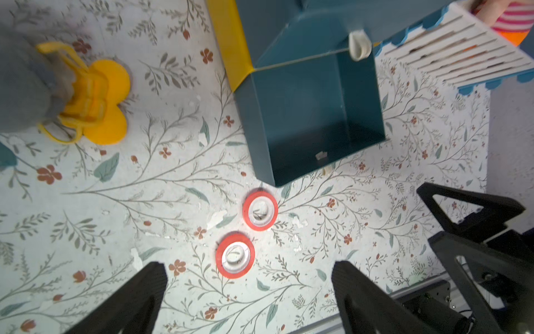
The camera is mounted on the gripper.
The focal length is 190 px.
How far does the TCP still need to travel forward to reach the level of the small white handle? I need it in metres. Roughly is fine.
0.13 m
Need the left-right offset of the small white handle wrt the fingertips. I need it in metres. Roughly is fine.
Right 0.09 m
Seen from my wrist camera, is the small white handle above or below my line, and how far? I need it in metres. Roughly is fine.
Up 0.10 m
